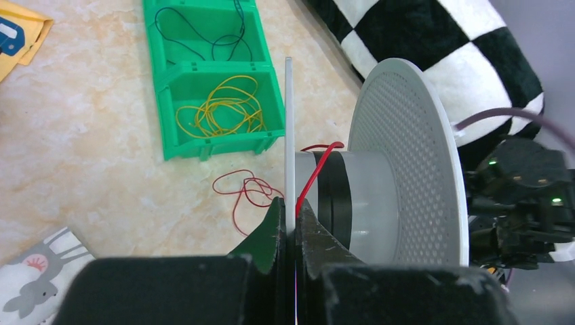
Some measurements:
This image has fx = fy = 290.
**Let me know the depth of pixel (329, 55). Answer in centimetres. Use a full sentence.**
Seen from the camera, pixel (329, 55) lies at a depth of 63.7 centimeters.

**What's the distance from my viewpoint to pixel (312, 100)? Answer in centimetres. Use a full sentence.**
Looking through the camera, pixel (312, 100) is about 57.8 centimeters away.

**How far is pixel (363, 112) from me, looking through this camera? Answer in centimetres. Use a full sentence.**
The camera is separated from pixel (363, 112) by 20.7 centimeters.

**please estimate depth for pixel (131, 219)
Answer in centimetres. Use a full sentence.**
The depth of pixel (131, 219) is 39.8 centimeters.

